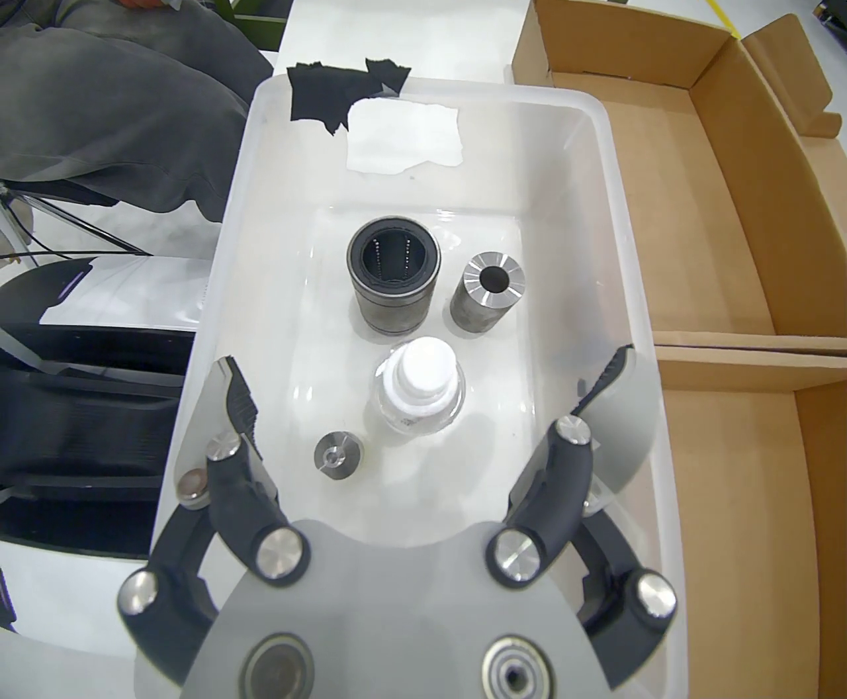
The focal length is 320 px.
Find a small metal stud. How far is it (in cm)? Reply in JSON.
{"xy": [339, 455], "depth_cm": 16.0}
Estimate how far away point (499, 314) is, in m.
0.195
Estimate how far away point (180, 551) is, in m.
0.070
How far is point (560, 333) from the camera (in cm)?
20.0
